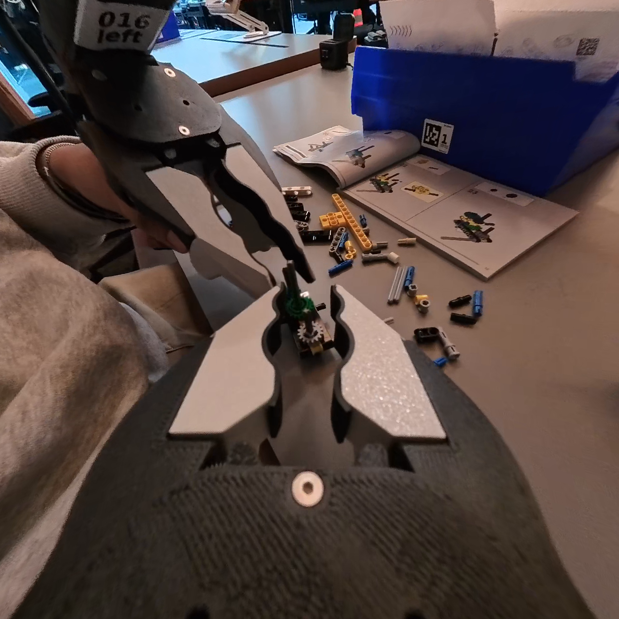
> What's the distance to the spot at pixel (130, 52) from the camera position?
5.6 inches
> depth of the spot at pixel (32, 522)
4.4 inches
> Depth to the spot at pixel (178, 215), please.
5.4 inches
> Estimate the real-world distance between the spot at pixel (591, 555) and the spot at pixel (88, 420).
9.7 inches
